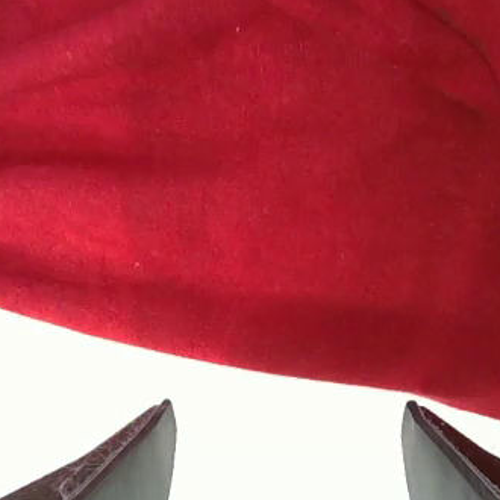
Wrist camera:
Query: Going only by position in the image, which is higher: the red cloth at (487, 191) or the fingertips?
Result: The red cloth at (487, 191)
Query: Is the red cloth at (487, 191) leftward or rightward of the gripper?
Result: Right
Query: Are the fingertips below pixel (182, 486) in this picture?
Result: No
